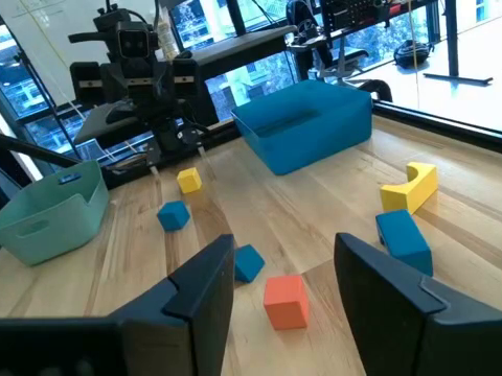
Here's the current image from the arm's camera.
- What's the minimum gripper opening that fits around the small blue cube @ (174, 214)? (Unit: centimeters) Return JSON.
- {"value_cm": 3.9}
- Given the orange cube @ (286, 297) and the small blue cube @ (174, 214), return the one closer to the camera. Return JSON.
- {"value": "orange cube"}
